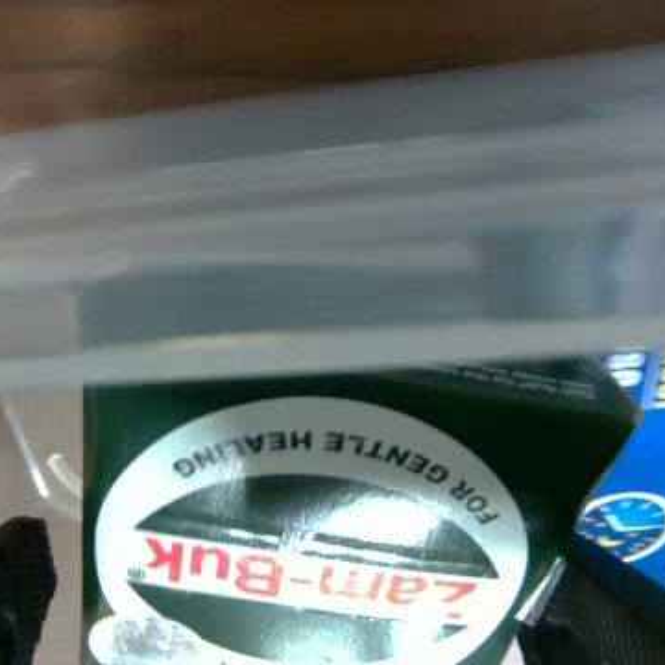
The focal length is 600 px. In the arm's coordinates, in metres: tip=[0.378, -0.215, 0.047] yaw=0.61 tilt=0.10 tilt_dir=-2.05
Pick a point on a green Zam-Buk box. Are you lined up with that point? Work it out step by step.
Green Zam-Buk box: at (331, 514)
Spot straight below the gripper: (259, 545)
Gap right in the image ≈ 0.009 m
Gap up in the image ≈ 0.020 m
Image right, in the arm's axes = (cos(yaw), sin(yaw)) = (cos(0.61), sin(0.61)) = (0.820, 0.573)
Image up, in the arm's axes = (-sin(yaw), cos(yaw)) = (-0.573, 0.820)
Move = gap right × image right + gap up × image up = 0.009 × (0.820, 0.573) + 0.020 × (-0.573, 0.820) = (-0.004, 0.022) m
Target = tip + move = (0.378, -0.215) + (-0.004, 0.022) = (0.374, -0.193) m
Distance to move = √((-0.004)² + 0.022²) = 0.022 m
Lined up (within 0.02 m)? 0.022 ≥ 0.02, so no
